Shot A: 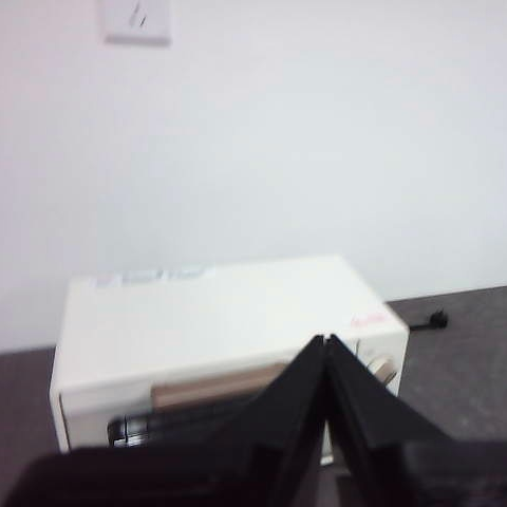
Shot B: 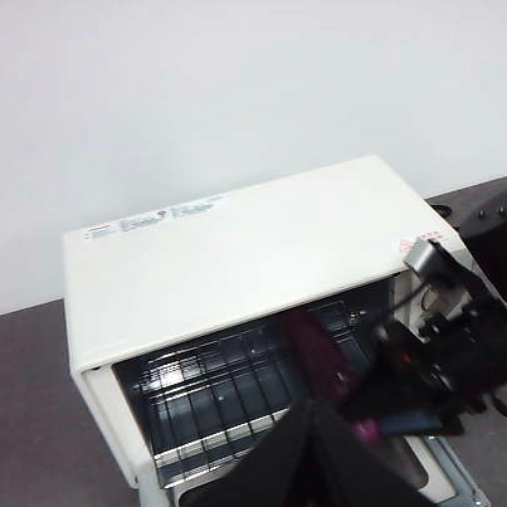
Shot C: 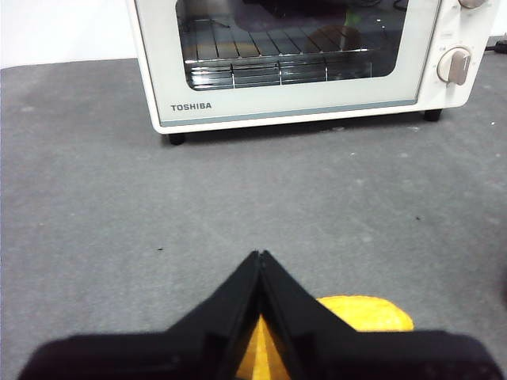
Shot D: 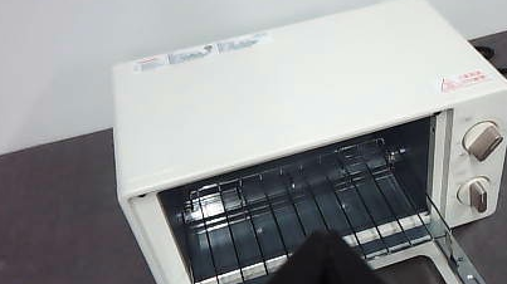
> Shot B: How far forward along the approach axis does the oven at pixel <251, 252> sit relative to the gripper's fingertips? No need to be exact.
42 cm.
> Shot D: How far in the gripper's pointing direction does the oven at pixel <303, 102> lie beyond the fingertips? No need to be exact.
40 cm.
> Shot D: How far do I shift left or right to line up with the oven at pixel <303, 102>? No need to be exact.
Left by 2 cm.
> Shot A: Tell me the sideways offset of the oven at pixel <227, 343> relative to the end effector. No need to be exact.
Left by 10 cm.
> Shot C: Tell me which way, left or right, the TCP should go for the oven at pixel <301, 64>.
Right.
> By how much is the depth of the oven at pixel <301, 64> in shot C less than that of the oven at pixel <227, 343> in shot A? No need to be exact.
11 cm.
